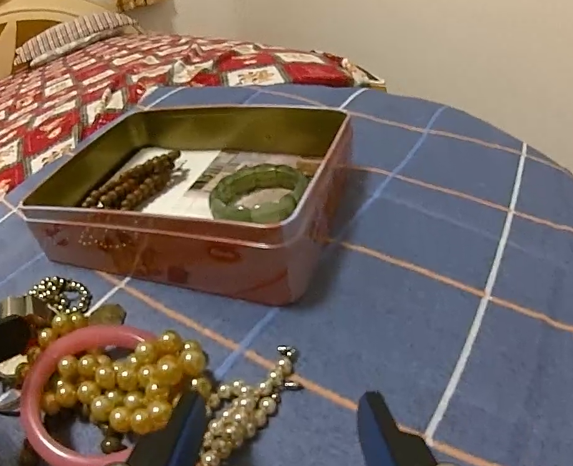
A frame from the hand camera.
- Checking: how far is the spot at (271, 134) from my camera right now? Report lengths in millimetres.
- 300 millimetres.
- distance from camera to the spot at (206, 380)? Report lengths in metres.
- 0.144 metres.
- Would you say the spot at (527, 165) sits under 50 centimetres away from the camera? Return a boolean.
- True
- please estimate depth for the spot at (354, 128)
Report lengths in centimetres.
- 34.3 centimetres.
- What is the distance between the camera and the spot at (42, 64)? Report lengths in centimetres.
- 143.8 centimetres.
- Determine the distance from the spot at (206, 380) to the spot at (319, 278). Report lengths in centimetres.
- 8.4 centimetres.
